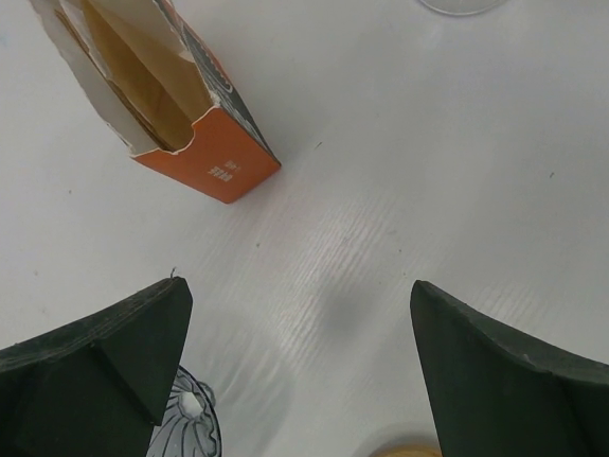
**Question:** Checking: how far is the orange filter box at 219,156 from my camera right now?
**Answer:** 0.243 m

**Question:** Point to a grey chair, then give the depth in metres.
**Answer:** no grey chair in this image

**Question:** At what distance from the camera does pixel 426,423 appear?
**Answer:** 0.286 m

